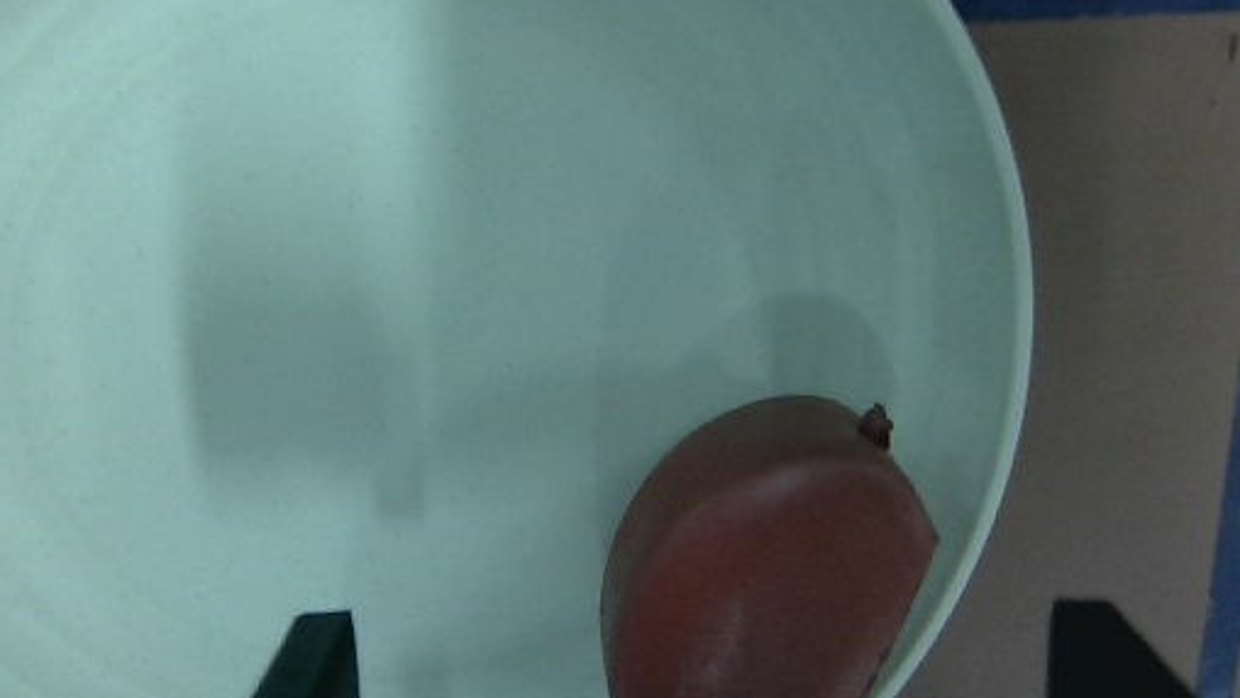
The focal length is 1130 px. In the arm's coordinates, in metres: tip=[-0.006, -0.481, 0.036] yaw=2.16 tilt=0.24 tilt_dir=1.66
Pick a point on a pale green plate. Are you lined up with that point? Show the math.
Pale green plate: at (374, 98)
Spot straight below the gripper: (671, 590)
Error right in the image ≈ -0.039 m
Error up in the image ≈ 0.074 m
Image right, in the arm's axes = (cos(yaw), sin(yaw)) = (cos(2.16), sin(2.16)) = (-0.556, 0.831)
Image up, in the arm's axes = (-sin(yaw), cos(yaw)) = (-0.831, -0.556)
Move = error right · image right + error up · image up = -0.039 · (-0.556, 0.831) + 0.074 · (-0.831, -0.556) = (-0.040, -0.074) m
New position = tip + move = (-0.006, -0.481) + (-0.040, -0.074) = (-0.046, -0.555) m
Length of the move = √((-0.040)² + (-0.074)²) = 0.084 m
Lined up (within 0.02 m)? 0.084 ≥ 0.02, so no
